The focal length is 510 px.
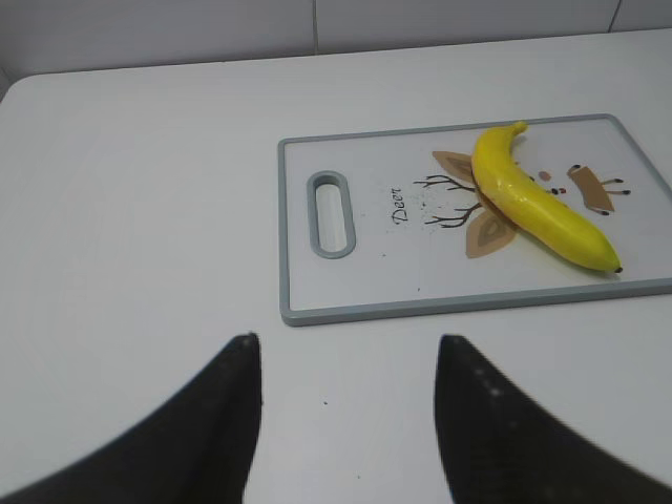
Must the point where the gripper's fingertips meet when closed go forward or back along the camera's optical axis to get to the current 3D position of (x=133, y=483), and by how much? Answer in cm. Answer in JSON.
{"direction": "back", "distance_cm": 5.6}

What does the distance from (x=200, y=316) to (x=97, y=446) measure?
0.370 feet

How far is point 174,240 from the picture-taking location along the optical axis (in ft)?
1.537

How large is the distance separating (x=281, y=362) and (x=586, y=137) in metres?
0.398

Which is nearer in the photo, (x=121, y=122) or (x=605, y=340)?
(x=605, y=340)

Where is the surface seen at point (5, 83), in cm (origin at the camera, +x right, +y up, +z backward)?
(-42.7, 19.3, -66.5)

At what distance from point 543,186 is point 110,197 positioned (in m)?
0.421

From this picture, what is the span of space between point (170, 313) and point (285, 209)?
0.141 m

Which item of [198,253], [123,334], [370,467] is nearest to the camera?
[370,467]

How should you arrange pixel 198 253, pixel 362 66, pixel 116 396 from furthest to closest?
pixel 362 66 → pixel 198 253 → pixel 116 396

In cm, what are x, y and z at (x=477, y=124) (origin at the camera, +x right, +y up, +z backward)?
(15.1, 12.0, -56.5)

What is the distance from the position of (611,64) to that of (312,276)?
19.24 inches

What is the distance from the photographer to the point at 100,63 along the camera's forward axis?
2.189 feet

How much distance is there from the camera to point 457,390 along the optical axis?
100 millimetres

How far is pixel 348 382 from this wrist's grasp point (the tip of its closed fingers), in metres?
0.265

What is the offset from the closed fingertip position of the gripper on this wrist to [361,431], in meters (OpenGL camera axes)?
(0.013, -0.101, -0.230)

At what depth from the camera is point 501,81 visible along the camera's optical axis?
62.8 cm

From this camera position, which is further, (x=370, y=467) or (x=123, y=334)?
(x=123, y=334)

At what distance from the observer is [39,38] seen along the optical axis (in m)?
0.635

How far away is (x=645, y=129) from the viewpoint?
0.559m

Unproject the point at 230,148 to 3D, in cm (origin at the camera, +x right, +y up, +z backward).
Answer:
(-11.7, 9.2, -55.5)

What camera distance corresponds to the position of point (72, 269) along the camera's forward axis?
45.0 cm

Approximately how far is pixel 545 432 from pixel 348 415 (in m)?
0.297

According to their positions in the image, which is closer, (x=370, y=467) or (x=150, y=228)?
(x=370, y=467)

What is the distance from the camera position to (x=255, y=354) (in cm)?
11.0

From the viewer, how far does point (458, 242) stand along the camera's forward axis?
45.5 centimetres

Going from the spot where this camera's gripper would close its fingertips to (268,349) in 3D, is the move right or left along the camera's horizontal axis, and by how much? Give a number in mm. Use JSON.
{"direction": "left", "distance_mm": 56}
